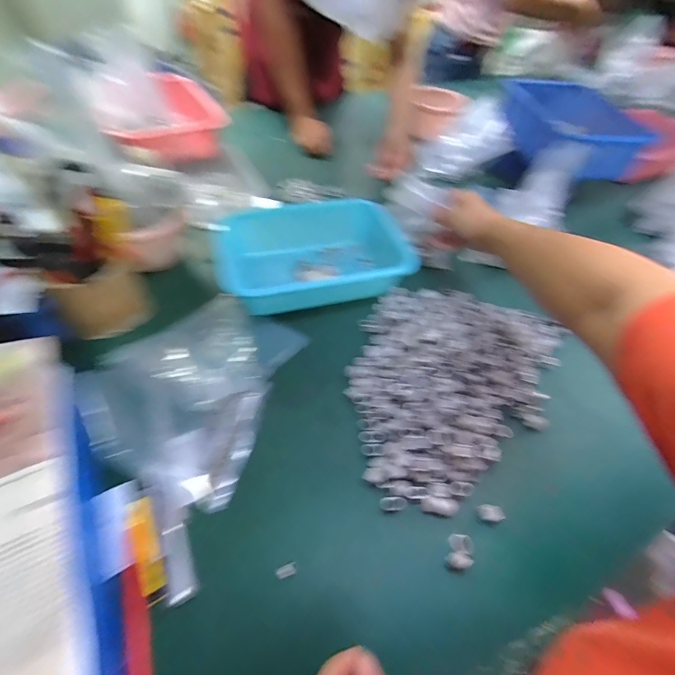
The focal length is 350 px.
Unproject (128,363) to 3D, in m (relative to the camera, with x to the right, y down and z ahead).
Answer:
(-0.239, 0.030, 0.400)

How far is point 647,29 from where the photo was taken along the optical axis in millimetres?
1008

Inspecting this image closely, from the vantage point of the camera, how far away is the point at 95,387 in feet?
1.18

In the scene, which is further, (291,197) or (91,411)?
(291,197)

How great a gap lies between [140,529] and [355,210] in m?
0.51

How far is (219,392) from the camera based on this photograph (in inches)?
15.90

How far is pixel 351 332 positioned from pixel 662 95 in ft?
4.00

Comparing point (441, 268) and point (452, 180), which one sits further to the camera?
point (452, 180)

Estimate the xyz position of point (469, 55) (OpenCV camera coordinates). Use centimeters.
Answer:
(43.1, -91.9, 114.4)

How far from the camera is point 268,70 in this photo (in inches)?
32.94

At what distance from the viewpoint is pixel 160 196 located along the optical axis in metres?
0.50

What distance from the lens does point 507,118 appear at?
0.73m

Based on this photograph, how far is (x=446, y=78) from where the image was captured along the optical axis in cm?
123.6

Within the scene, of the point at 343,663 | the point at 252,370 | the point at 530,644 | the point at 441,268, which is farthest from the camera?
the point at 441,268

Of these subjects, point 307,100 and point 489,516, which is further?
point 307,100

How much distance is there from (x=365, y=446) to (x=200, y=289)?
38.9 cm

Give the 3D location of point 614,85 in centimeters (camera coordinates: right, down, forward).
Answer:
(81.1, -74.0, 102.8)

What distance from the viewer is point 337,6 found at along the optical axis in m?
0.25

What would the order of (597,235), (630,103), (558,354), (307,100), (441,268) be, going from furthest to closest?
(630,103), (307,100), (597,235), (441,268), (558,354)

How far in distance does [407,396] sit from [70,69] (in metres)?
0.84

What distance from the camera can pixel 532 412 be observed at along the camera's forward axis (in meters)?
0.44

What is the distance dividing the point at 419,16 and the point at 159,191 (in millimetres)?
1239

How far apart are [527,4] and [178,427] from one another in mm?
1400
